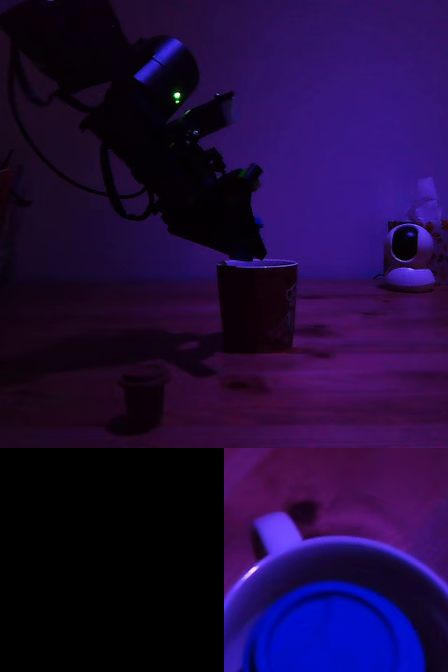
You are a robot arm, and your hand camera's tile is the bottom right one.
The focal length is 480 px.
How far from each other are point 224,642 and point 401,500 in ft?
0.489

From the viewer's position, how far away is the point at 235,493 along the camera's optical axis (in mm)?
252

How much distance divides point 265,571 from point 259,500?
10.9 centimetres

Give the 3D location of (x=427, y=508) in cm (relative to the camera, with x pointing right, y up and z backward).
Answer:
(4.9, 2.8, -25.9)

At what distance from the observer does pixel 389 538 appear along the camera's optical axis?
0.819ft

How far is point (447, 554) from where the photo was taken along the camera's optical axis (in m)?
0.249

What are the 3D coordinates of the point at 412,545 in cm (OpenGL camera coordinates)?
(3.9, 0.7, -24.9)

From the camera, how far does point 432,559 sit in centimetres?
24.7

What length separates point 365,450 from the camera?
0.271m

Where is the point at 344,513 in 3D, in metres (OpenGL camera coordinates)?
(0.005, 0.025, -0.253)

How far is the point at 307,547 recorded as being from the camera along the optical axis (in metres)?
0.154

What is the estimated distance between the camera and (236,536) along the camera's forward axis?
0.241 metres

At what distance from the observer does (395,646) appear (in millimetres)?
87

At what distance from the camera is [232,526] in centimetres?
24.4
